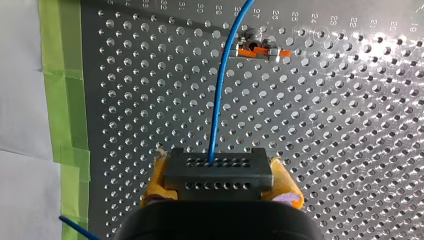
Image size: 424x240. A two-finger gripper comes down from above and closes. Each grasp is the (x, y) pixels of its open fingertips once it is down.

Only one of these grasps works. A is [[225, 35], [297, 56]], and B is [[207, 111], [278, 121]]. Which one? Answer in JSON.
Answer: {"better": "A", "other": "misses"}

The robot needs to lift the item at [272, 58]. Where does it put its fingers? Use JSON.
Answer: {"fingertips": [[256, 71], [265, 24]]}

